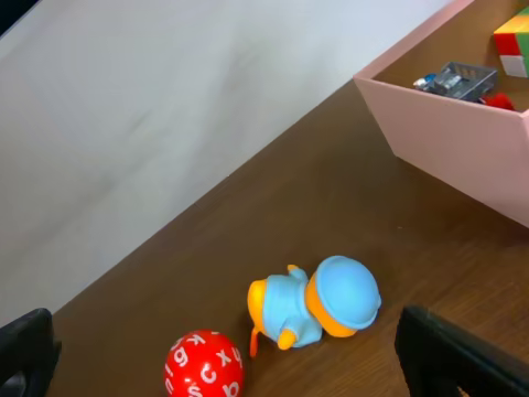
Is the gap between the fingertips and the red ball smaller than 4 inches?
A: Yes B: No
Answer: B
To center the gripper on the blue-orange duck toy, go left or right?
A: left B: right
Answer: B
What advance is still needed to bring the fingertips level with the blue-orange duck toy?
A: 1.3 inches B: 2.7 inches C: 5.6 inches
Answer: C
